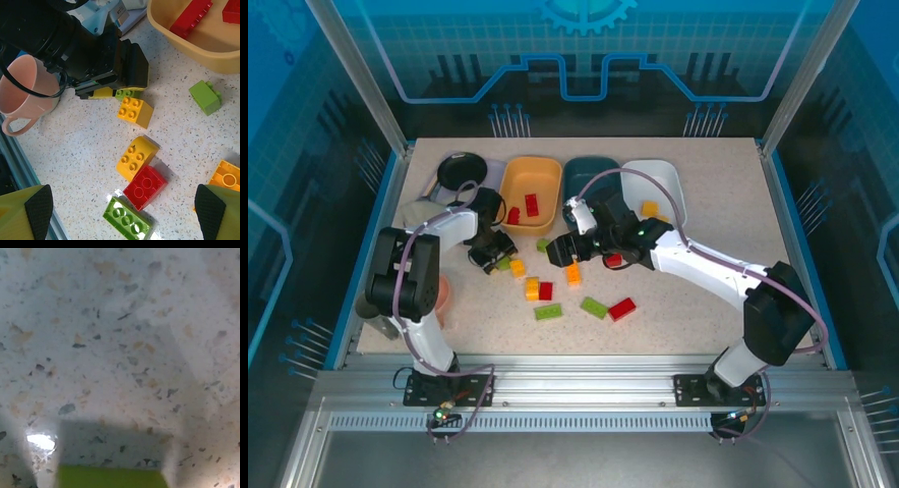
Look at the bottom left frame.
[request] is pixel (61,402) further away than 5 cm from cam
True or false?
[reply] true
[request] the depth at pixel (207,348)?
[reply] 7.9 cm
[request] the depth at pixel (158,390)?
[reply] 8.1 cm
[request] What distance separates pixel (132,427) from the camera?
[reply] 8.4 cm
[request] Range to pixel (188,428)?
[reply] 8.8 cm
